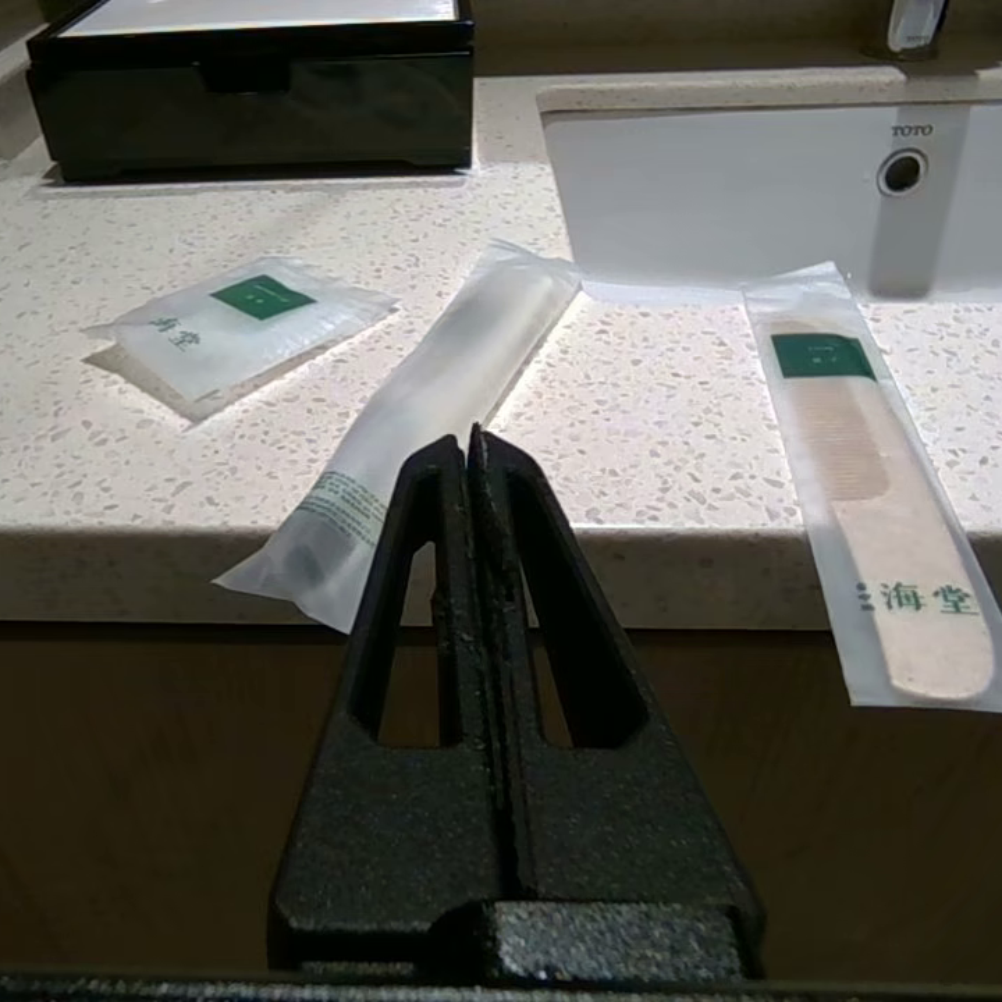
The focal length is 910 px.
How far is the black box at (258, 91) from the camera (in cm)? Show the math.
Physical span ≈ 21.3 cm
Endpoints: (31, 91), (472, 91)
Span in pixels = 472 - 31 = 441 px
Distance = focal length × physical span / span in pixels = 910 × 21.3 / 441 = 44.0 cm
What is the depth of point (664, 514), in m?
0.246
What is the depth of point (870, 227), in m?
0.608
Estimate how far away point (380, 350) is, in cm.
32.0
